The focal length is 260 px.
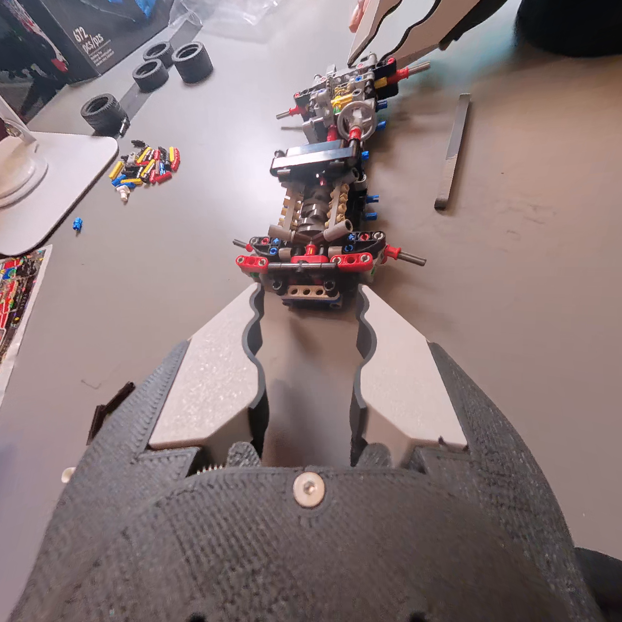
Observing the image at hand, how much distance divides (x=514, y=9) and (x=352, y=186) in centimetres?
29.7

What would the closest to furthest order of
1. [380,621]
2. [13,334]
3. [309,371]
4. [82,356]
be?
1. [380,621]
2. [309,371]
3. [82,356]
4. [13,334]

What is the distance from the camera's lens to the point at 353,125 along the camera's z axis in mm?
181

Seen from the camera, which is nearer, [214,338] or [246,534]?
[246,534]

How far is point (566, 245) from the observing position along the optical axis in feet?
0.517

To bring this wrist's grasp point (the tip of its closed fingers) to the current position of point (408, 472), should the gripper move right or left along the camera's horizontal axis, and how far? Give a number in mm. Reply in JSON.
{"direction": "right", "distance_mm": 20}

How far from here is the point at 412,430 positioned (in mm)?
65

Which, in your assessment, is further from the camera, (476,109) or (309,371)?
(476,109)

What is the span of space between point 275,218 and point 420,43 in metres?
0.185

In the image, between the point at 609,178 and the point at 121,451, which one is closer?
the point at 121,451

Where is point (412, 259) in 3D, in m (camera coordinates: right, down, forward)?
(0.058, -0.030, 0.150)

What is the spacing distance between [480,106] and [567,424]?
24.3 cm

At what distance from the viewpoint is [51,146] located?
323mm

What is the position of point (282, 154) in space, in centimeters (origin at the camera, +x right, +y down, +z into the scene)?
(-1.7, -9.7, 16.2)

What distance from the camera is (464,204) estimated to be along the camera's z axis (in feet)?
0.600

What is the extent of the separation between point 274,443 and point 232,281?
115mm

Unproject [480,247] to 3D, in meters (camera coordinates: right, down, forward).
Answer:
(0.109, -0.041, 0.168)

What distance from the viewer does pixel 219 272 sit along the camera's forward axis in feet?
0.658

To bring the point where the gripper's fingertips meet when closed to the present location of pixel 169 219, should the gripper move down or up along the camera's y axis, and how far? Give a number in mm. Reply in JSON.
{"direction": "up", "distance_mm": 68}

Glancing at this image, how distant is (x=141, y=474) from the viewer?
56 millimetres

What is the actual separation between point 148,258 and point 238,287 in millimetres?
93

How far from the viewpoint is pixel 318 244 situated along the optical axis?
15.3cm

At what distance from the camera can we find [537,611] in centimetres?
3.7

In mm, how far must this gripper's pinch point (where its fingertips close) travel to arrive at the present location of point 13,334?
253

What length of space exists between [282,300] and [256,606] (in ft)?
0.448

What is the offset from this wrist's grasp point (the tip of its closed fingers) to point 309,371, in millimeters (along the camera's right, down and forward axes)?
(-1, 51, 5)

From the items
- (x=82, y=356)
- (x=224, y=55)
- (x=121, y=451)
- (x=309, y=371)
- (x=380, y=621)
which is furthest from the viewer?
(x=224, y=55)
